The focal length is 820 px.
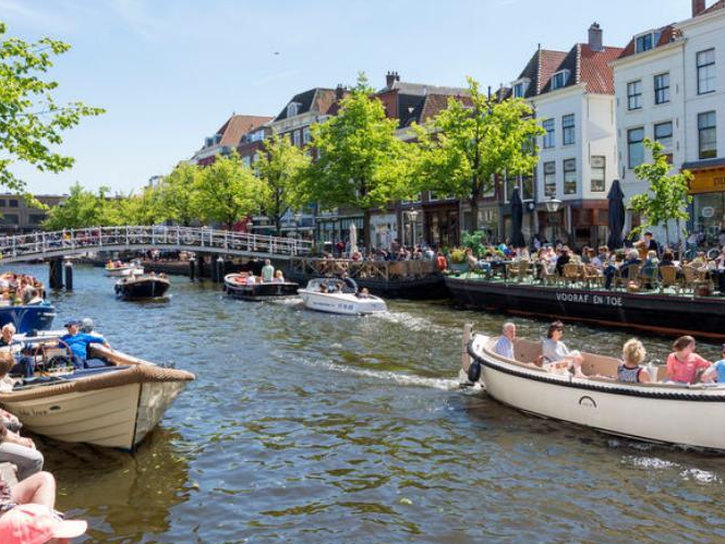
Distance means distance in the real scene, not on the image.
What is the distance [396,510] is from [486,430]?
3.74 metres

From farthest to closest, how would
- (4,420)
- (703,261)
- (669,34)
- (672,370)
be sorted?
(669,34), (703,261), (672,370), (4,420)

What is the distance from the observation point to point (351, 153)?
4713cm

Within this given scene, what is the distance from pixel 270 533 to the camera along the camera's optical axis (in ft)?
28.5

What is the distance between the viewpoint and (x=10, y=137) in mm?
16531

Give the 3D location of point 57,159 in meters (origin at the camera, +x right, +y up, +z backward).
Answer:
(-6.30, 2.34, -17.31)

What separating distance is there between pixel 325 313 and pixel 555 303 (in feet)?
31.0

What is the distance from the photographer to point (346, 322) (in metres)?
29.2

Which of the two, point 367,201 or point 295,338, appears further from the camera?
point 367,201

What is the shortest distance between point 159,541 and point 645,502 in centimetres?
535

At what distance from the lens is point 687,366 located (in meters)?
11.4

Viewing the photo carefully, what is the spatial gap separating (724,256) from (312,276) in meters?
29.3

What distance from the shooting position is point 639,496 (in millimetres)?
9419

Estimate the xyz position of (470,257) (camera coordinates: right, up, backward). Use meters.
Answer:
(4.68, 0.62, -35.00)

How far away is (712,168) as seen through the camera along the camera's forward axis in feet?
110

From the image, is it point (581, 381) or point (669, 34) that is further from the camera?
point (669, 34)

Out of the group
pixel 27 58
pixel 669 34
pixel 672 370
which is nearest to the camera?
pixel 672 370

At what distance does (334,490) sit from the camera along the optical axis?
33.0 feet

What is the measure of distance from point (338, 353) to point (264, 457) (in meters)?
9.81

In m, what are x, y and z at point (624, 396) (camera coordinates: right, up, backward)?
(3.70, -1.75, -11.37)

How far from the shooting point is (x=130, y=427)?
36.6 feet

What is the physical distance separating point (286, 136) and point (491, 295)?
38.3 m

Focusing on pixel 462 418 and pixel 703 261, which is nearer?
pixel 462 418
